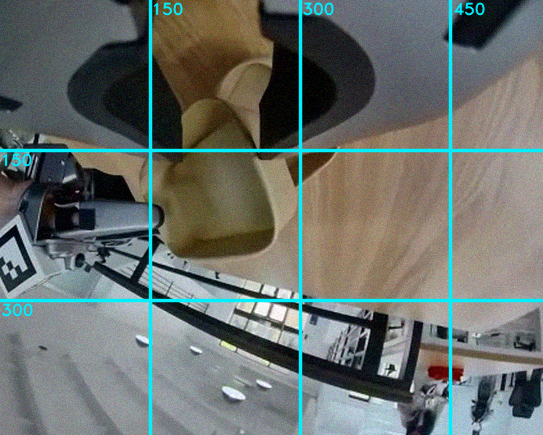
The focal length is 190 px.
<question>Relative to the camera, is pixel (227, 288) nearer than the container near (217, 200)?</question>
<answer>Nope.</answer>
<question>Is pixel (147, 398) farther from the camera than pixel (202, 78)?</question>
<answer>Yep.</answer>
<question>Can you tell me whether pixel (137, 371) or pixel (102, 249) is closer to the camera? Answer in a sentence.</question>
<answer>Between pixel (137, 371) and pixel (102, 249), the one that comes first in depth is pixel (102, 249).</answer>
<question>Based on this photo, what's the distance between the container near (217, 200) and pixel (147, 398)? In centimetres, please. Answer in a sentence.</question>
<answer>The straight-line distance between the container near (217, 200) and pixel (147, 398) is 584 cm.</answer>
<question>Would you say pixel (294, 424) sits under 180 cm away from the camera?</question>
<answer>Nope.</answer>
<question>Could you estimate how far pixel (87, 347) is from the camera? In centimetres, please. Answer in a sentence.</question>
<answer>The estimated depth of pixel (87, 347) from the camera is 301 cm.</answer>
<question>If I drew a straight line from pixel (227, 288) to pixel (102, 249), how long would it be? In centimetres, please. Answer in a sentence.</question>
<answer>The distance separating pixel (227, 288) and pixel (102, 249) is roughly 85 cm.</answer>
